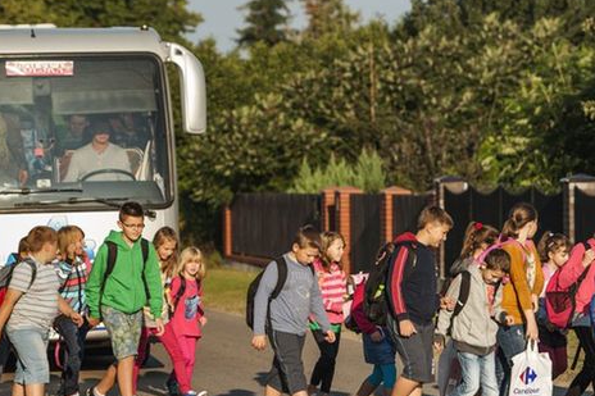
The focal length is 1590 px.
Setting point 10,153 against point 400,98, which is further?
point 400,98

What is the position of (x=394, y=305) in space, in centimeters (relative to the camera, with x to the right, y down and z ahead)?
(63, 70, 1029)

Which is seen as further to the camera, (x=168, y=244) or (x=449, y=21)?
(x=449, y=21)

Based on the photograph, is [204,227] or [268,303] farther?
[204,227]

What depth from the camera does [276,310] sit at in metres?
10.8

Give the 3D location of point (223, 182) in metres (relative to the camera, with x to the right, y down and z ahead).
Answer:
(-1.87, -0.39, 40.35)

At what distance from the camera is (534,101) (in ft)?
101

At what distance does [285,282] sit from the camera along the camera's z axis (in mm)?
10782

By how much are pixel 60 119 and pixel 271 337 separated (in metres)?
4.30

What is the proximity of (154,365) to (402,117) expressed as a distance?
2295 centimetres

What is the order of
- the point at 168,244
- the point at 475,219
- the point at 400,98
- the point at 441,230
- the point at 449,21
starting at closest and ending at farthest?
the point at 441,230
the point at 168,244
the point at 475,219
the point at 400,98
the point at 449,21

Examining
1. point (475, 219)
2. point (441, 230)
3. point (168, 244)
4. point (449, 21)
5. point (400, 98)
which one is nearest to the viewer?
point (441, 230)

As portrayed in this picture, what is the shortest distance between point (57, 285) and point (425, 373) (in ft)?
9.04

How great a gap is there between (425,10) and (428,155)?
1930cm

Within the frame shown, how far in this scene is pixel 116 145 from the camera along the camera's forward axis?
47.2 feet

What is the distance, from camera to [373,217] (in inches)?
1160

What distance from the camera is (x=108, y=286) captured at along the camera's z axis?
11.6m

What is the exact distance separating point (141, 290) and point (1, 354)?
120 cm

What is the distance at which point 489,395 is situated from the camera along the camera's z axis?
10.4m

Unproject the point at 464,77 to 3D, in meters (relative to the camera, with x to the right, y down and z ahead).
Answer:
(4.11, -2.96, 39.07)

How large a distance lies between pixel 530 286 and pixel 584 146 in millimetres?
19152

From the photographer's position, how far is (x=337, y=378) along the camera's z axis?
14.5 m

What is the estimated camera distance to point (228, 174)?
128 feet
